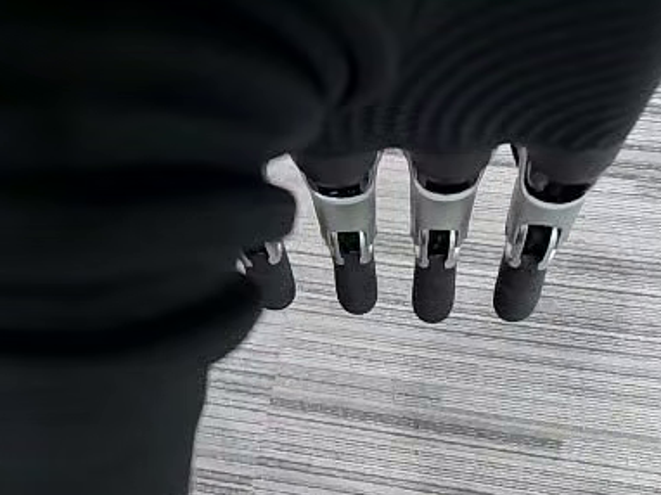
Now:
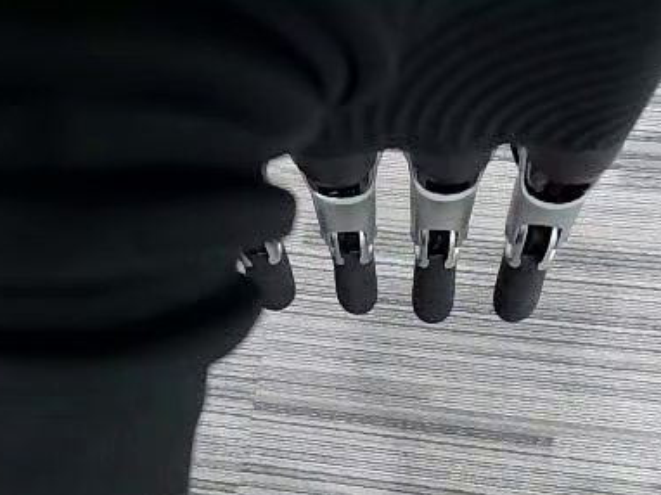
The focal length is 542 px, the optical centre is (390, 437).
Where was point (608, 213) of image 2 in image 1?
[622, 222]
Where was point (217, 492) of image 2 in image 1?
[232, 484]
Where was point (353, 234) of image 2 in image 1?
on the gripper
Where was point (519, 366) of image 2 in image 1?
[529, 369]
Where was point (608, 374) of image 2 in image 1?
[617, 380]
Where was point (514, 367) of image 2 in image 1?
[524, 371]
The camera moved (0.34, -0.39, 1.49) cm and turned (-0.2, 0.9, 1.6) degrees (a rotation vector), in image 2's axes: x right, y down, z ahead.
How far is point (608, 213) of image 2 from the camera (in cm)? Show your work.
Match in image 1: (622, 222)
Lens distortion: small
Without the rotation = (622, 222) rotated by (0.2, -0.9, -1.6) degrees = (606, 215)
Parallax in x = 606 − 608 = -2 px, too small to triangulate
Depth by eye ≈ 62.1 cm
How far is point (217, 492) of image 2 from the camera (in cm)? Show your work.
Match in image 1: (232, 484)
Lens distortion: small
Without the rotation = (232, 484) rotated by (0.2, -0.9, -1.6) degrees = (224, 487)
Parallax in x = 224 − 217 = 7 px, too small to triangulate
Depth by eye ≈ 60.3 cm
